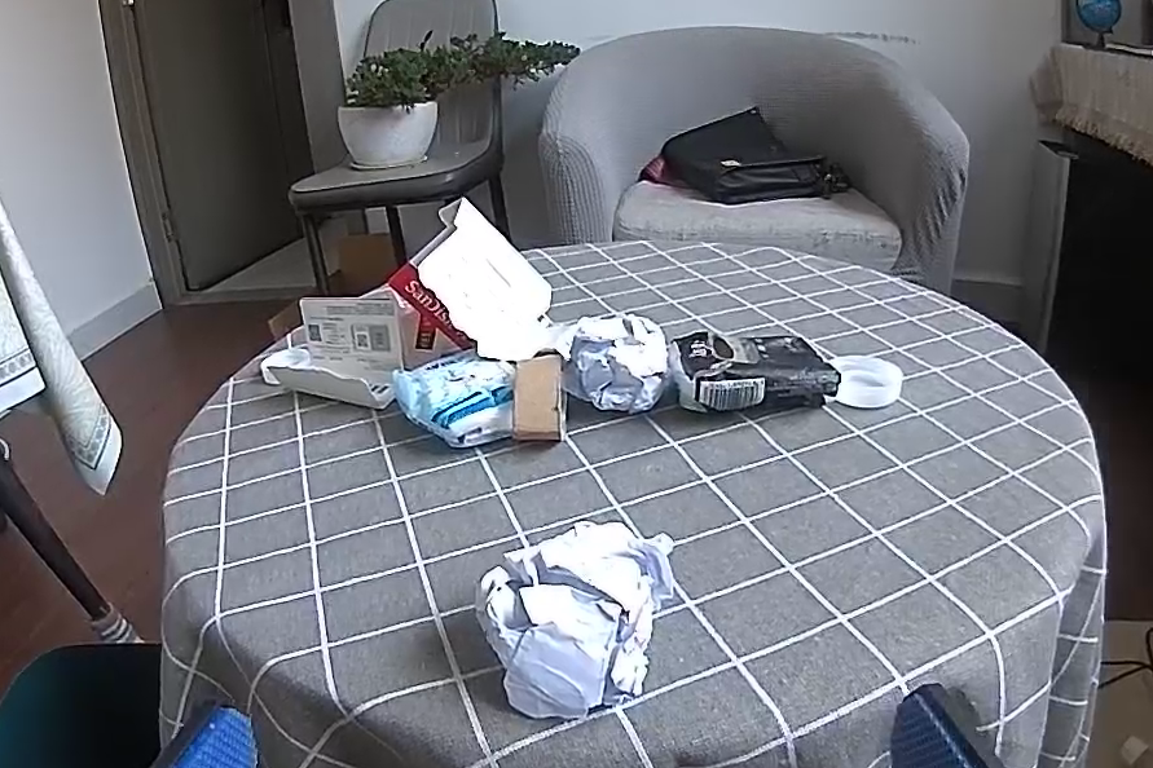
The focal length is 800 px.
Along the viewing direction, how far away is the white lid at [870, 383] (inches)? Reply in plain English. The white lid at [870, 383] has a depth from the camera of 15 inches.
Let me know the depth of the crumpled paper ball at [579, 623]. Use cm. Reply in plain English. The z-distance from the camera to the crumpled paper ball at [579, 623] is 22 centimeters.
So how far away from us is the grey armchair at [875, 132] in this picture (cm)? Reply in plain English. From the viewpoint of this photo, the grey armchair at [875, 132] is 125 centimeters away.
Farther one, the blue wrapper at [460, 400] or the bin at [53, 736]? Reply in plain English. Out of the blue wrapper at [460, 400] and the bin at [53, 736], the one further from the camera is the bin.
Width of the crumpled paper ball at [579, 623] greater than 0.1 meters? No
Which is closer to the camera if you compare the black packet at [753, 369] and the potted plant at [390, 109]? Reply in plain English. Looking at the black packet at [753, 369] and the potted plant at [390, 109], the camera sits closer to the black packet.
